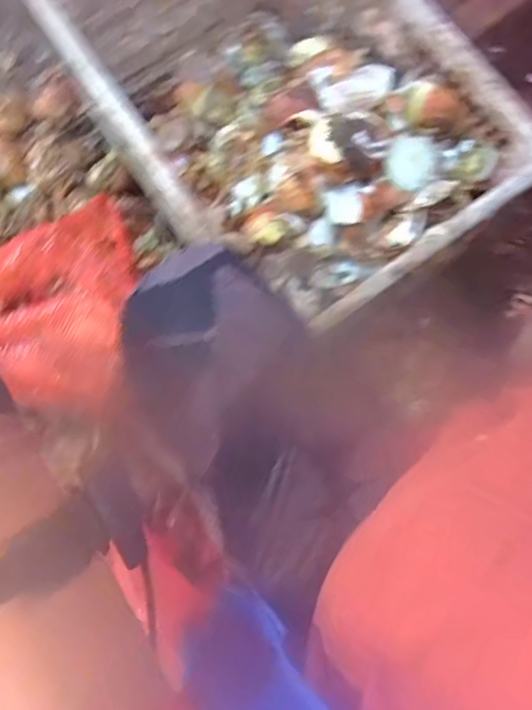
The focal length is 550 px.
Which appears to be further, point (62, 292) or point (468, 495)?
point (62, 292)

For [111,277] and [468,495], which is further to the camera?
[111,277]

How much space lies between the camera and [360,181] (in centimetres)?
59.4

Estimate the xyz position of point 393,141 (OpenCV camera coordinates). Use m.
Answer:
(0.133, -0.225, 0.575)

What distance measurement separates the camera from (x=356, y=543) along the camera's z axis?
34.5 cm

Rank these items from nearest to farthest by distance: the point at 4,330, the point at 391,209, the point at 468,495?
the point at 468,495, the point at 391,209, the point at 4,330

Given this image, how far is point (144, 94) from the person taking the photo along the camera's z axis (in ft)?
2.76

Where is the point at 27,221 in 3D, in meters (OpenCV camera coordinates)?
(-0.335, -0.188, 0.760)

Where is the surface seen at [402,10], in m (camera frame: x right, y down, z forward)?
(0.150, -0.381, 0.597)

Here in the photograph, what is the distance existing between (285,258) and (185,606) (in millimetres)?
392

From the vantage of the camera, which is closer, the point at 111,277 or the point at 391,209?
the point at 391,209

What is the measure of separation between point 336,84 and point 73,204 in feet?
1.25

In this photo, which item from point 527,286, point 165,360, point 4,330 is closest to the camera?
point 165,360

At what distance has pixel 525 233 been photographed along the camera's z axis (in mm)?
821

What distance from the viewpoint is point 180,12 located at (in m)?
0.76

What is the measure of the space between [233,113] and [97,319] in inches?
13.49

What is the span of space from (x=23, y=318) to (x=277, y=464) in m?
0.45

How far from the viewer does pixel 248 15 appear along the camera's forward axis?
32.78 inches

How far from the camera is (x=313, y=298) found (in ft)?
1.96

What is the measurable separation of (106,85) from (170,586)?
0.49 meters

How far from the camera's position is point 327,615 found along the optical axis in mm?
305

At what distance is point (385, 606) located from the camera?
0.29 meters
